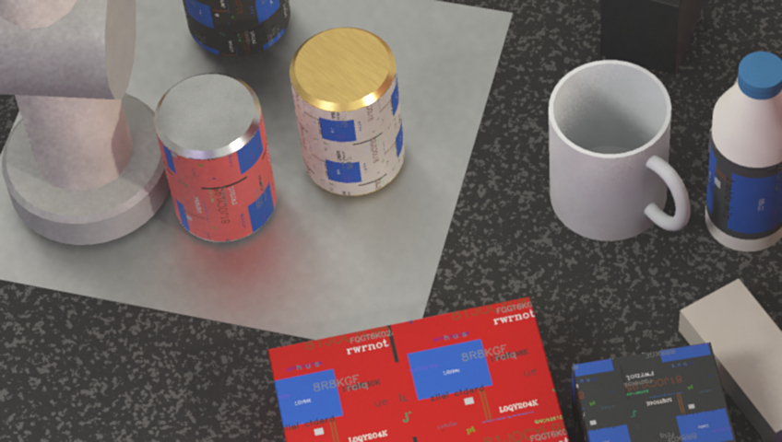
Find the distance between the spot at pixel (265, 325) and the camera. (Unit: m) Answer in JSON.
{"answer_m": 1.68}
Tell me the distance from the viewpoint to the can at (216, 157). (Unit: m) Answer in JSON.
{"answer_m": 1.63}
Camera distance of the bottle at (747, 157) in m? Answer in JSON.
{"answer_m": 1.60}
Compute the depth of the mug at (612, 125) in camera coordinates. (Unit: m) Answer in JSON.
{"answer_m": 1.72}
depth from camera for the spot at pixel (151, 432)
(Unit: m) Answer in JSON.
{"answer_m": 1.64}
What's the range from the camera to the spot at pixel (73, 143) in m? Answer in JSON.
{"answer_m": 1.66}
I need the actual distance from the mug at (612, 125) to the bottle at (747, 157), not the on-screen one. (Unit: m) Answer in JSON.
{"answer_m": 0.15}
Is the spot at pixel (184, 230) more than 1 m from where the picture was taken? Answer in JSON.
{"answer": true}
